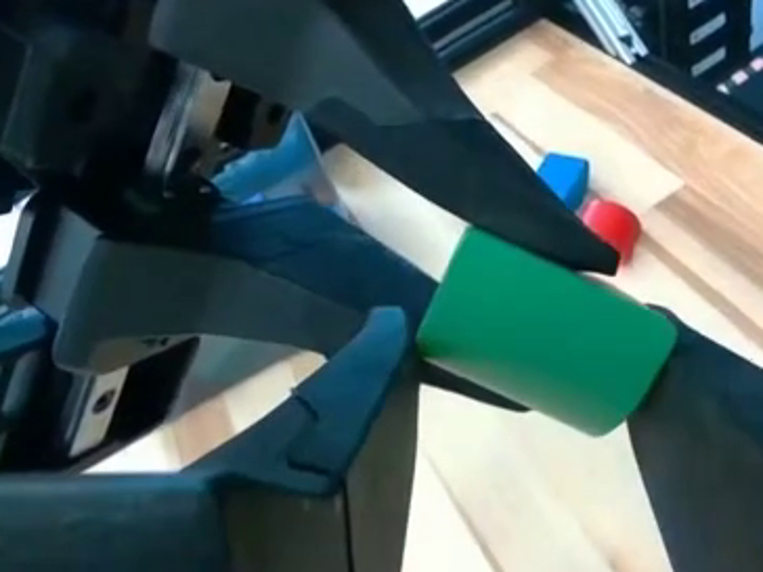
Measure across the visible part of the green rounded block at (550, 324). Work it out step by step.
Real span ≈ 2.1 cm
Endpoints: (517, 401), (574, 273)
Span in the image = √((574 − 517)² + (401 − 273)²) = 140 px
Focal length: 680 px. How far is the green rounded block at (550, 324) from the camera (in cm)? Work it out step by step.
Depth = focal length × real span ÷ span in the image = 680 × 2.1 ÷ 140 = 10.2 cm
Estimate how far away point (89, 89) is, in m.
0.111
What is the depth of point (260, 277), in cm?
11.4
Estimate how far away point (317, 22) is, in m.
0.102
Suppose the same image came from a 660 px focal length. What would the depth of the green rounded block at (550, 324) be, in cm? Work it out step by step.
Depth = focal length × real span ÷ span in the image = 660 × 2.1 ÷ 140 = 9.9 cm
